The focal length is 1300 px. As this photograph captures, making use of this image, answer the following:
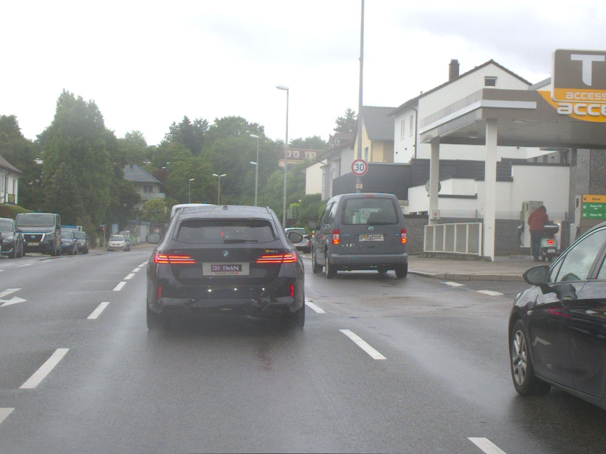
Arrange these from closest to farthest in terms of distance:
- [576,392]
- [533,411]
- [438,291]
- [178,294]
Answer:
[576,392]
[533,411]
[178,294]
[438,291]

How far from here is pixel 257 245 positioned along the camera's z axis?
14331mm

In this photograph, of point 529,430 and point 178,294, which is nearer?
point 529,430

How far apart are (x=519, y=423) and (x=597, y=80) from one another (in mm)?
22074

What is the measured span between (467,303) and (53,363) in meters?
8.84

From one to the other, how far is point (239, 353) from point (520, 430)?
5.87 meters

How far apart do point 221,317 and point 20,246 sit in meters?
33.9

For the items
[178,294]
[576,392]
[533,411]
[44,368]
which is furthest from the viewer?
[178,294]

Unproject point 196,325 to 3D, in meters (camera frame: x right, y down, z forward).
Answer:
(-1.17, 1.07, 14.28)

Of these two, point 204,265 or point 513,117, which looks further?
point 513,117

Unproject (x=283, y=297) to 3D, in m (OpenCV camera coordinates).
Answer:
(-0.21, 0.77, 14.34)

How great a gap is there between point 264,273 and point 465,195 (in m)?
44.4

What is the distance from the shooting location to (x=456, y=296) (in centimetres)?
2171

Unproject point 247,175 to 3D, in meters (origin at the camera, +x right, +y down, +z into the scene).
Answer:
(-0.61, -0.56, 14.32)

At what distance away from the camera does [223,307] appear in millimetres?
14260

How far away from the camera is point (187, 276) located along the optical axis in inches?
563

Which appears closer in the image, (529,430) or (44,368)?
(529,430)

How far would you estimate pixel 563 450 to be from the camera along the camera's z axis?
27.1ft

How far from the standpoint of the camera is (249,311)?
46.9 ft

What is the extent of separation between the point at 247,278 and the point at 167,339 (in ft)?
3.67

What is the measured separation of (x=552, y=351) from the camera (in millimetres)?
9610

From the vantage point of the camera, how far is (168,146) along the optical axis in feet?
47.0

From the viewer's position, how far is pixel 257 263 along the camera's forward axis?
46.9 ft
